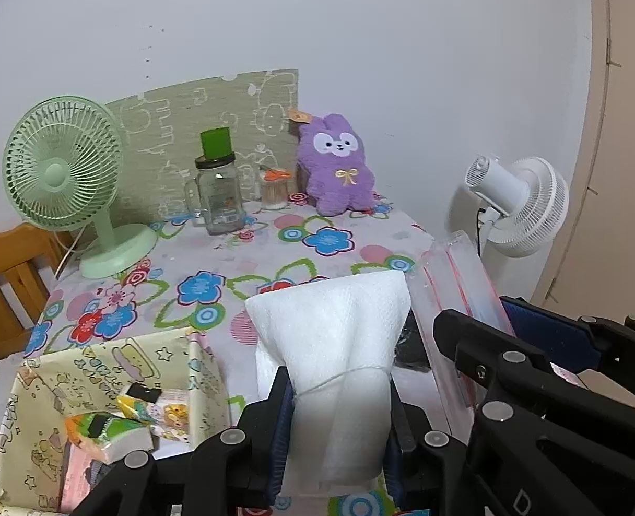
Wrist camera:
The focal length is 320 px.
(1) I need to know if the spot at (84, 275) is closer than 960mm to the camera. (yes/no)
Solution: Yes.
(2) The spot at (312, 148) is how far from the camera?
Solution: The camera is 595mm from the spot at (312, 148).
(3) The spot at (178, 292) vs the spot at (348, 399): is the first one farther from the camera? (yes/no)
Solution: Yes.
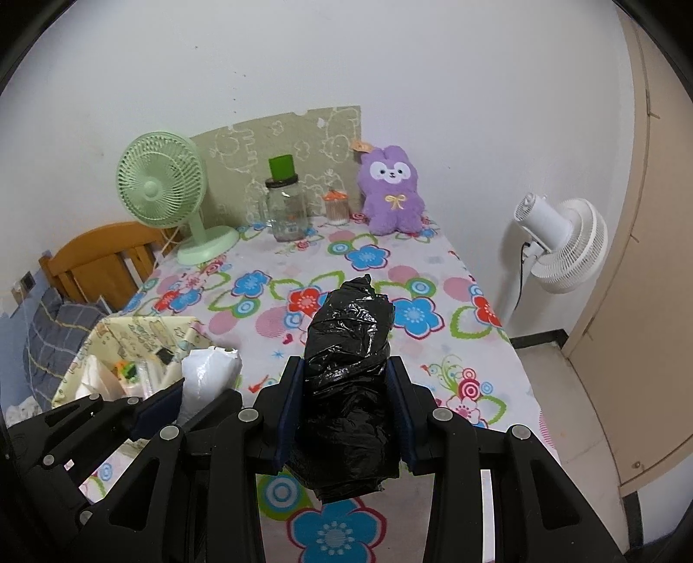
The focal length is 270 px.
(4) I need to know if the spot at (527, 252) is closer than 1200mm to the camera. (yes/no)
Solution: Yes.
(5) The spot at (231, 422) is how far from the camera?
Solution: The camera is 71mm from the spot at (231, 422).
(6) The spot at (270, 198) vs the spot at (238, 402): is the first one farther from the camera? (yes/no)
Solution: Yes.
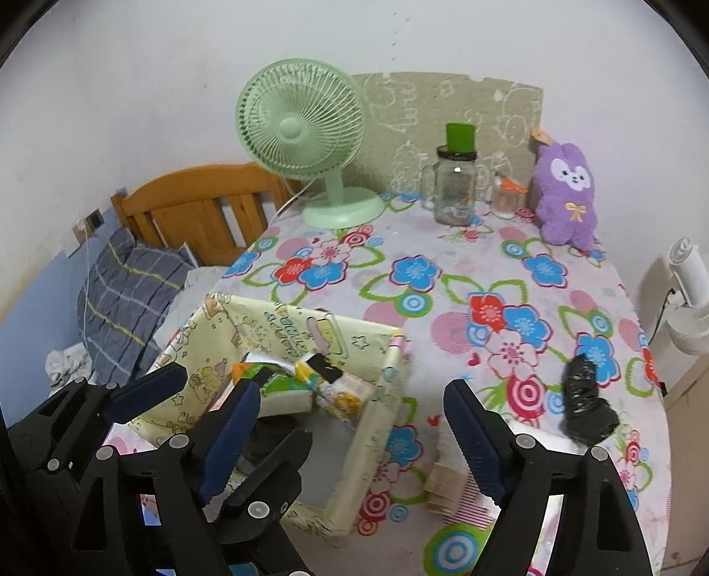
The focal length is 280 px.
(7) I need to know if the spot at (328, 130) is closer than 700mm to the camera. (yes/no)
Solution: Yes.
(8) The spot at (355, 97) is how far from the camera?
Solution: The camera is 342mm from the spot at (355, 97).
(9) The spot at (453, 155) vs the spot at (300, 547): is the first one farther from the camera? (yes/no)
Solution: Yes.
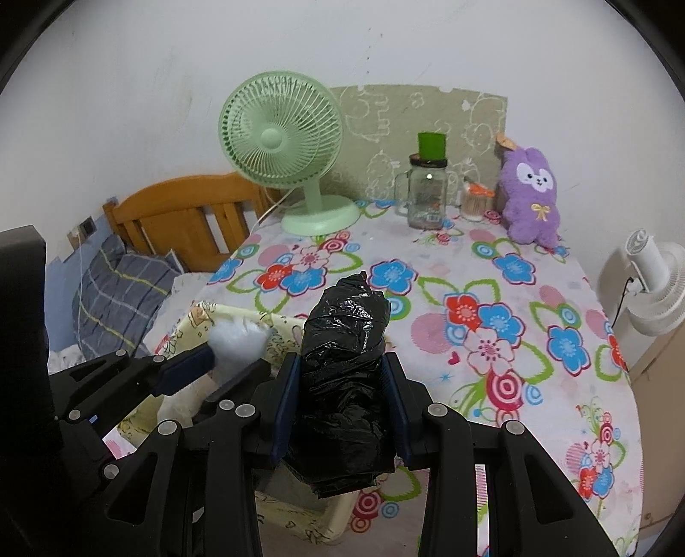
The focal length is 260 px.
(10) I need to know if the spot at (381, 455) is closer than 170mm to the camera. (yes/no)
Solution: Yes.
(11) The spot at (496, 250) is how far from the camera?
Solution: The camera is 412mm from the spot at (496, 250).
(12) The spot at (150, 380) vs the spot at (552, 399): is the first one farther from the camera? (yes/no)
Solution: No.
